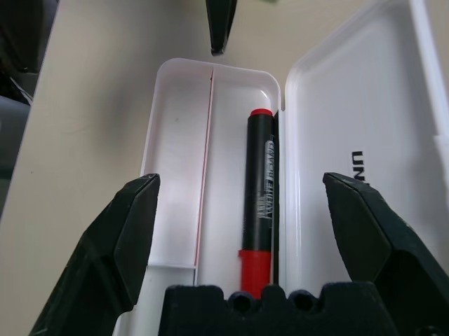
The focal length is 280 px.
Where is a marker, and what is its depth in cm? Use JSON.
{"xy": [258, 203], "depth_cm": 16.4}
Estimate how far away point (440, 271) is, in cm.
6.9
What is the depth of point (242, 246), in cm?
16.3
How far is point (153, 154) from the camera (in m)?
0.18
